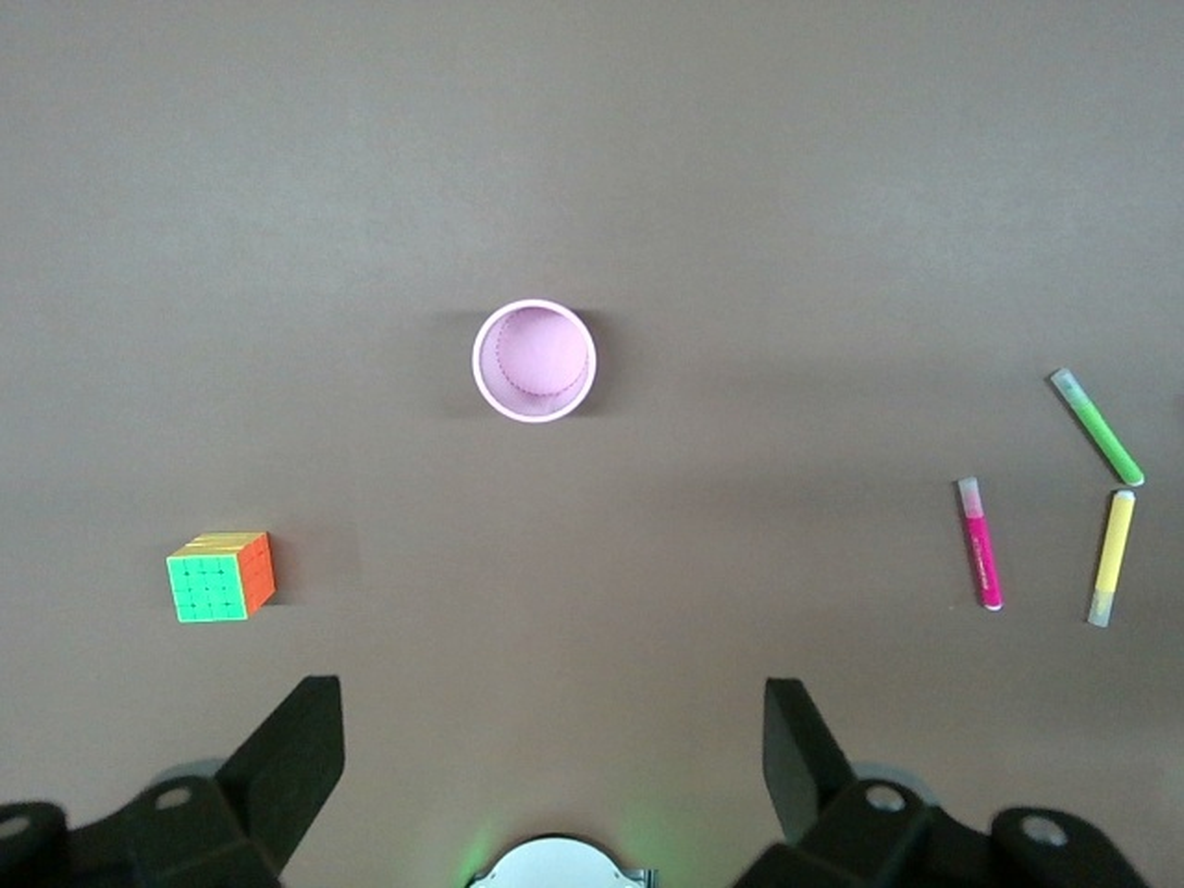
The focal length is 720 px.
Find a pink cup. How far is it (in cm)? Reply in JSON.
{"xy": [531, 350], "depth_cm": 60.9}
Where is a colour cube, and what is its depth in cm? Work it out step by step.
Pixel: (219, 574)
Endpoints: (217, 534), (225, 621)
Span in pixels = √((225 − 217)² + (621 − 534)²) = 87 px
Physical span ≈ 7.6 cm
Distance = focal length × physical span / span in pixels = 720 × 7.6 / 87 = 62.9 cm
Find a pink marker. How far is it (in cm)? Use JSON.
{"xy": [972, 504], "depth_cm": 64.7}
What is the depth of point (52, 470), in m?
0.63
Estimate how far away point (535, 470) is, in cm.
64.0
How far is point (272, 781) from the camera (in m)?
0.12
